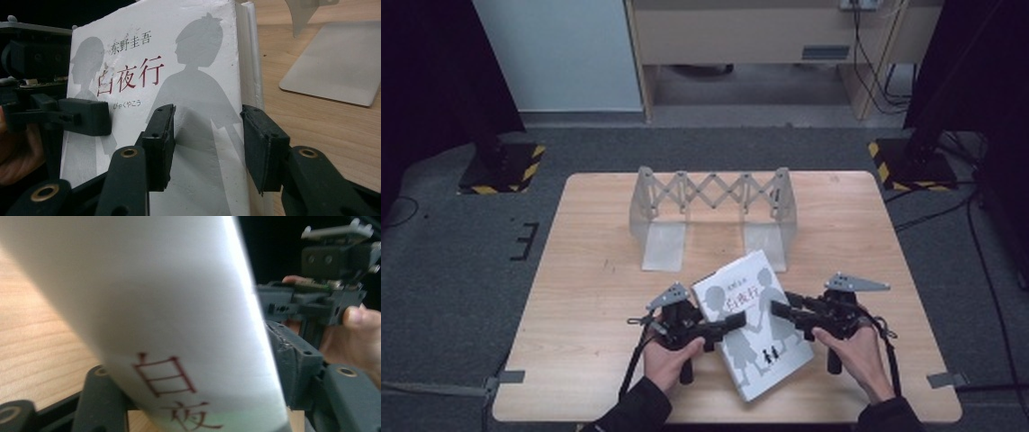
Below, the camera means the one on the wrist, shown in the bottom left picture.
How far from the camera would you say pixel (x=327, y=305) is? [cm] Leave out the unit.
15.4
How far into the scene is pixel (x=11, y=387), counting from the camera? [cm] Leave out the unit.
11.3
Can you see whether pixel (x=350, y=327) or pixel (x=302, y=394) is farther from the camera?
pixel (x=350, y=327)
What's the z-distance of pixel (x=314, y=363) from the camera? [cm] Leave out the unit.
7.1
Let me know the depth of pixel (x=66, y=361). [cm] Leave out the unit.
14.2
how far away is pixel (x=66, y=361) from pixel (x=314, y=363)
[cm] Leave out the unit.
15.4
what depth is pixel (x=68, y=363) at
[cm] Leave out the unit.
14.1
